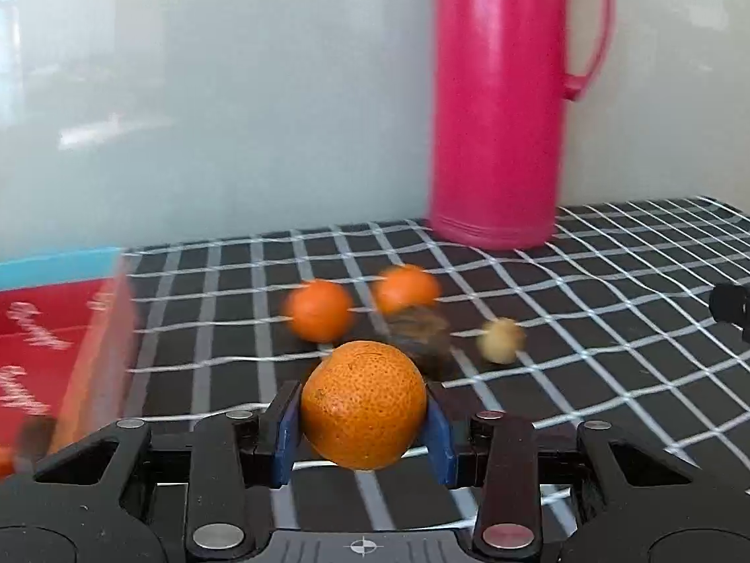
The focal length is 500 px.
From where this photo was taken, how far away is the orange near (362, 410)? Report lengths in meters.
0.115 m

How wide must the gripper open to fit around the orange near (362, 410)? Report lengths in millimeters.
30 mm

